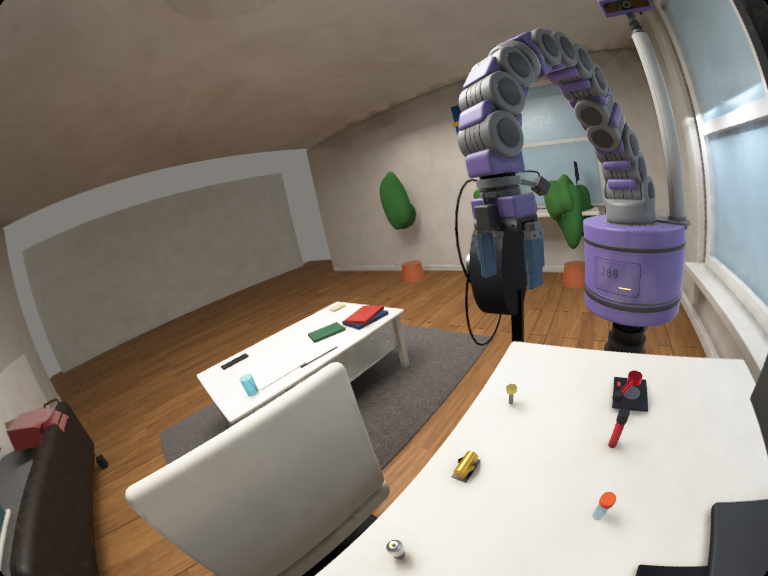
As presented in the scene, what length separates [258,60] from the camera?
1732mm

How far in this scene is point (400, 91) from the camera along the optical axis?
10.747 feet

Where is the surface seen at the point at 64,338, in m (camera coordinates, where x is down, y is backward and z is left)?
(1.038, -3.177, 6.570)

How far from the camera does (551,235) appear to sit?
3.15 m

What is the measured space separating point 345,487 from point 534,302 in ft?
8.52

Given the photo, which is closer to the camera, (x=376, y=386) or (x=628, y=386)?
(x=628, y=386)

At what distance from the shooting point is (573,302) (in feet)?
7.70

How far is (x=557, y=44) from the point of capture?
0.33 metres

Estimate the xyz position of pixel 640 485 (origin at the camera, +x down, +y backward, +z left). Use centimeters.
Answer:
(29.2, -22.8, -37.9)

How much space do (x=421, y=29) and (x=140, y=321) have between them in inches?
273.21

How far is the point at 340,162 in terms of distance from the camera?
16.340ft

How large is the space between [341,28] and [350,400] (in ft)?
8.25

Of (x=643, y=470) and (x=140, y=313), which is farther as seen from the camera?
(x=140, y=313)

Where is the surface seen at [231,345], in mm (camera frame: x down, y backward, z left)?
(707, -3145, 1874)

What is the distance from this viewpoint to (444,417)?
1475 millimetres

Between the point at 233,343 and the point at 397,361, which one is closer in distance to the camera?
the point at 397,361

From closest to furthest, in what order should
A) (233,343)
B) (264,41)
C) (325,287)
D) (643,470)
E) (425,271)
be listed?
1. (643,470)
2. (264,41)
3. (233,343)
4. (425,271)
5. (325,287)

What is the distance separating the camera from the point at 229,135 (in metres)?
3.23

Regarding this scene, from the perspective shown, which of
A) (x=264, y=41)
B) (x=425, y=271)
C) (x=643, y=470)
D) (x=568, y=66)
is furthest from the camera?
(x=425, y=271)

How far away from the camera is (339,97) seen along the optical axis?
310.3 centimetres

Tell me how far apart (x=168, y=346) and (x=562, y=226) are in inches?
217.18

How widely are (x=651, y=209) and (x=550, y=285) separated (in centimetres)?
264.2

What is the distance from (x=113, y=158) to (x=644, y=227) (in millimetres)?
4453
